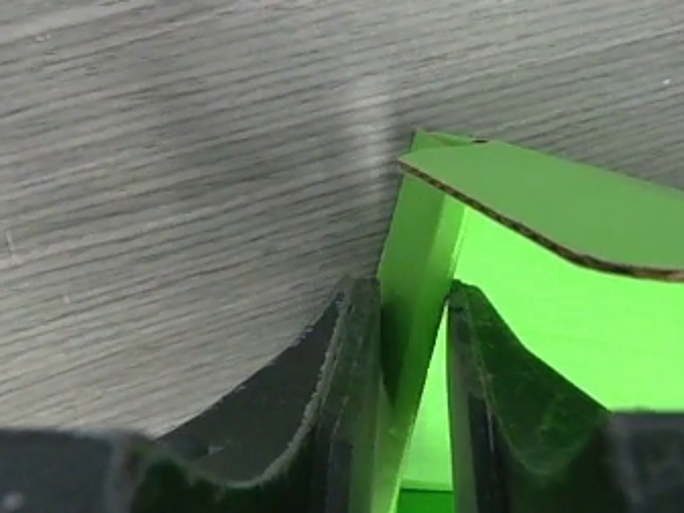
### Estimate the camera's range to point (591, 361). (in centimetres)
About 17.9 cm.

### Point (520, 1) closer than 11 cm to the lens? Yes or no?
No

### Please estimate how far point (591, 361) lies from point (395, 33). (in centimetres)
Close to 8.7 cm.

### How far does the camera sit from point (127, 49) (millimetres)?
135 mm, roughly.

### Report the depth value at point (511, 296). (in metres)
Point (511, 296) sits about 0.167 m away.

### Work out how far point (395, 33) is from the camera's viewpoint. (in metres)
I'd estimate 0.145 m.

